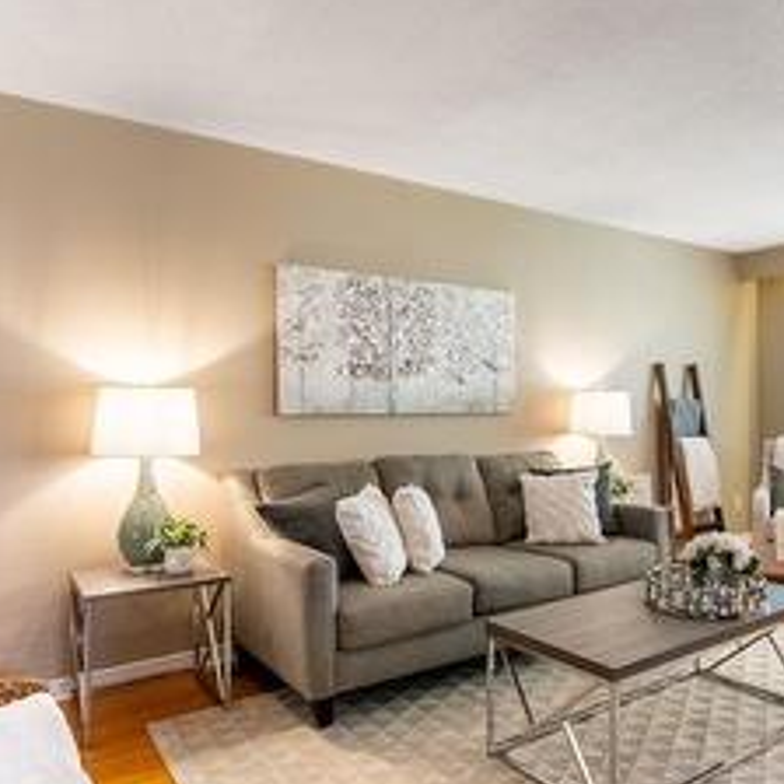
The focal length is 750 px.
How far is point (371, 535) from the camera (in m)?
2.90
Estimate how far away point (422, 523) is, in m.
3.13
